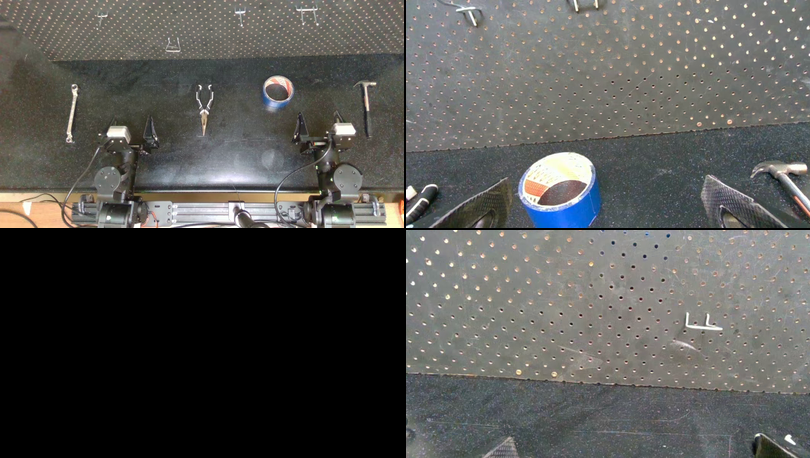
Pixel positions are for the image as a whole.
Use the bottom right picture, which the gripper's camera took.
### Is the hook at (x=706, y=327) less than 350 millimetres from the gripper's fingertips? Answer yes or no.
Yes.

